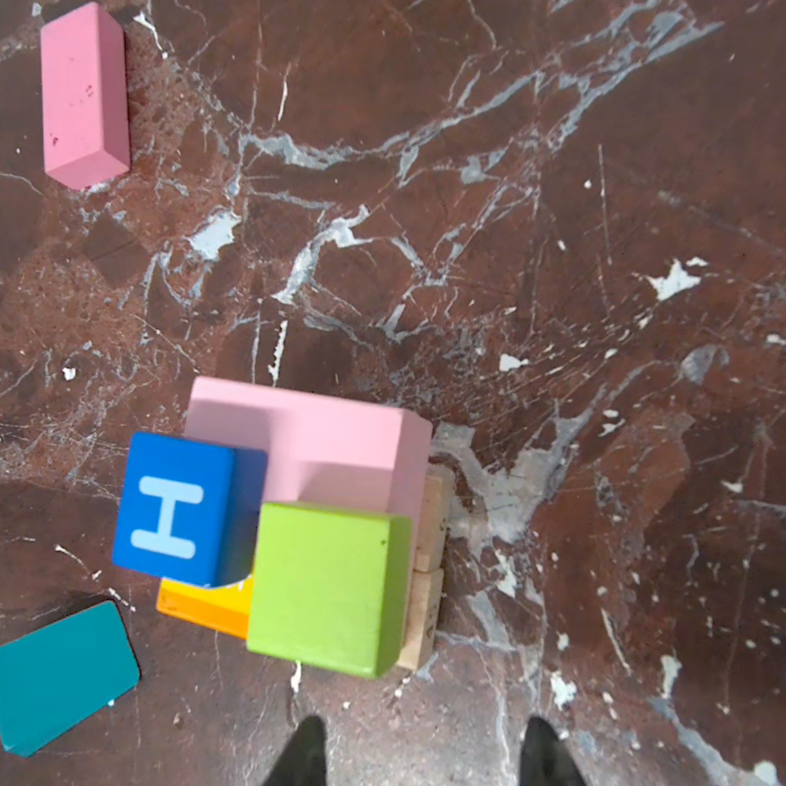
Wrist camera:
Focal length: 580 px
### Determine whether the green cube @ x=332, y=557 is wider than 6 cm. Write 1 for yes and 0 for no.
0

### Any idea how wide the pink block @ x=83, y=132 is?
3.2 cm

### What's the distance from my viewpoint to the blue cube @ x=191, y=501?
13.1 cm

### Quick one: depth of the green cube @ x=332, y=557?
11.9 cm

